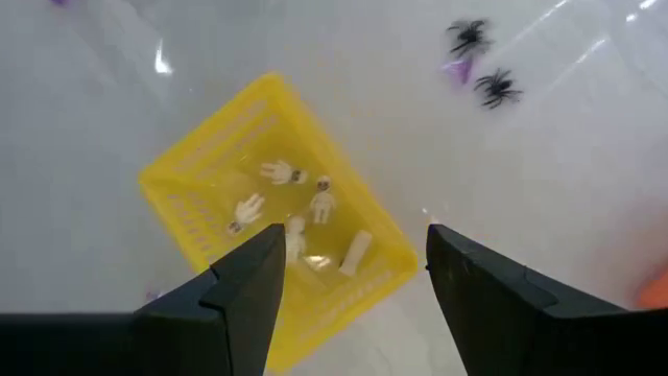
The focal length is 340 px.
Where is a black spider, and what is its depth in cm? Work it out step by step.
Location: (472, 38)
Opposite edges: (465, 21), (471, 49)
Size in pixels = sqrt((471 - 465)^2 + (49 - 21)^2) = 29 px
True size ≈ 2.2 cm
Distance = focal length * true size / size in pixels = 340 * 2.2 / 29 = 25.8 cm
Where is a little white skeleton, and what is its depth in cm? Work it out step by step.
Location: (279, 170)
Opposite edges: (260, 172), (305, 172)
Size in pixels = 305 - 260 = 45 px
True size ≈ 3.4 cm
Distance = focal length * true size / size in pixels = 340 * 3.4 / 45 = 25.7 cm
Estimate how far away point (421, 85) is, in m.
0.259
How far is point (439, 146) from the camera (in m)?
0.255
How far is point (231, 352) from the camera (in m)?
0.061
